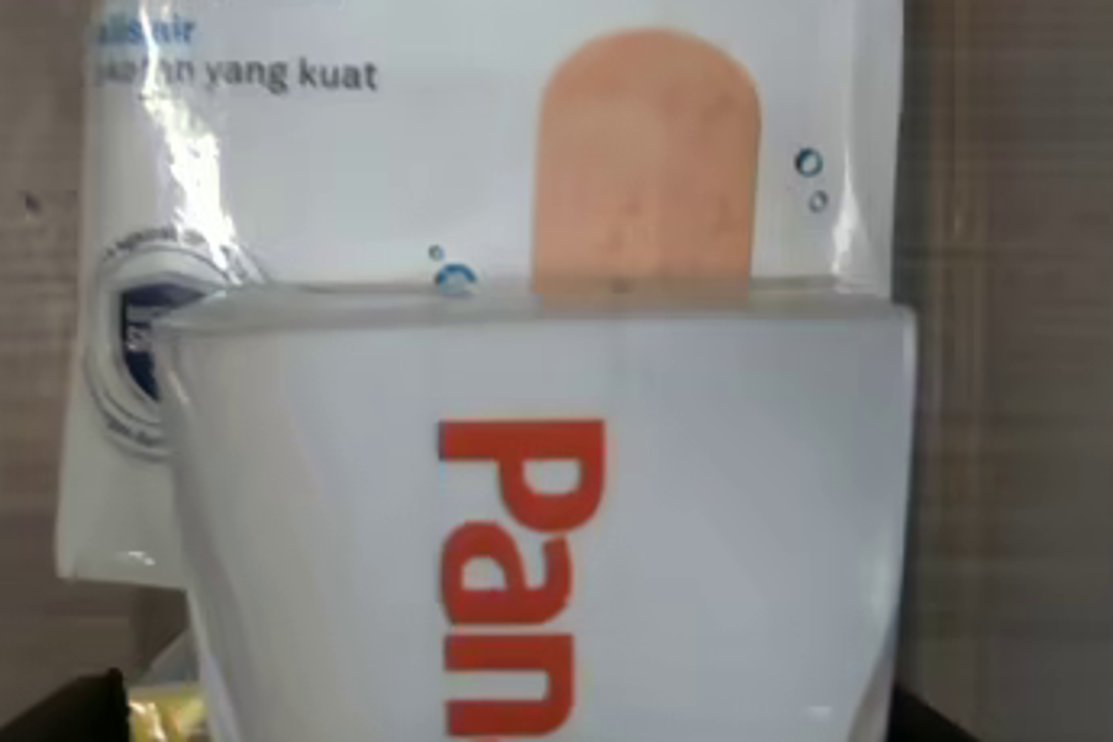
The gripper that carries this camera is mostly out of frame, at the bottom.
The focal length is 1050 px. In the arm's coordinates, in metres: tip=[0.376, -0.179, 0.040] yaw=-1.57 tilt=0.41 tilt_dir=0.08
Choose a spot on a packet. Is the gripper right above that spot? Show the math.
Packet: at (495, 37)
Where the gripper would land: (483, 731)
Offset right in the image ≈ 0.000 m
Offset up in the image ≈ 0.061 m
Image right, in the arm's axes = (cos(yaw), sin(yaw)) = (cos(-1.57), sin(-1.57)) = (0.001, -1.000)
Image up, in the arm's axes = (-sin(yaw), cos(yaw)) = (1.000, 0.001)
Move = offset right · image right + offset up · image up = 0.000 · (0.001, -1.000) + 0.061 · (1.000, 0.001) = (0.061, 0.000) m
Target = tip + move = (0.376, -0.179) + (0.061, 0.000) = (0.437, -0.179) m
Distance to move = √(0.061² + 0.000²) = 0.061 m
Lined up (within 0.02 m)? 0.061 ≥ 0.02, so no
